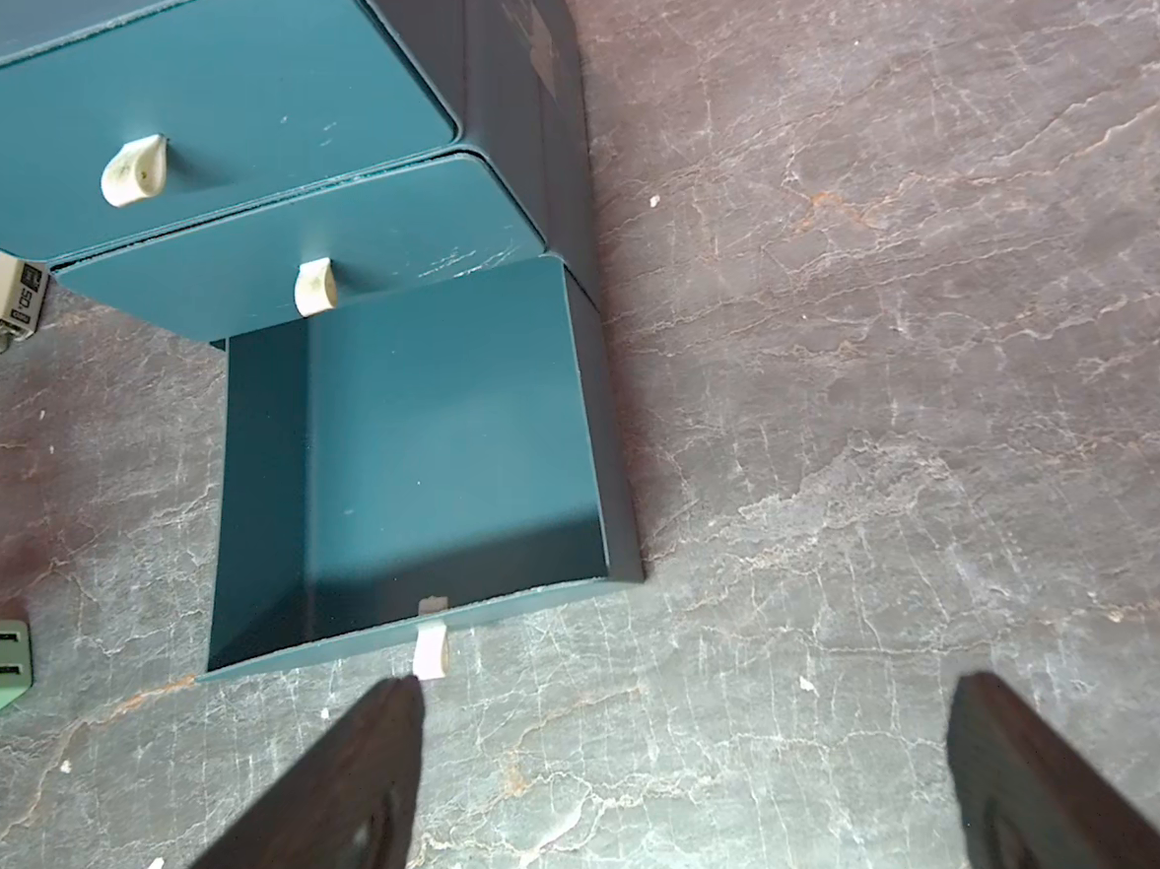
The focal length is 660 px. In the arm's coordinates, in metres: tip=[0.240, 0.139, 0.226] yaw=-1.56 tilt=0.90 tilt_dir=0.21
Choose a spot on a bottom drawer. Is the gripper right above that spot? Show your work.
Bottom drawer: pixel (407, 455)
Where the gripper would land: (801, 673)
Error right in the picture: about -0.206 m
Error up in the picture: about 0.099 m
Picture right, in the arm's axes = (cos(yaw), sin(yaw)) = (cos(-1.56), sin(-1.56)) = (0.011, -1.000)
Picture up, in the arm's axes = (-sin(yaw), cos(yaw)) = (1.000, 0.011)
Move = error right * picture right + error up * picture up = -0.206 * (0.011, -1.000) + 0.099 * (1.000, 0.011) = (0.097, 0.207) m
Target = tip + move = (0.240, 0.139) + (0.097, 0.207) = (0.337, 0.346) m
Length of the move = sqrt(0.097^2 + 0.207^2) = 0.229 m
Lined up (within 0.02 m)? 0.229 >= 0.02, so no
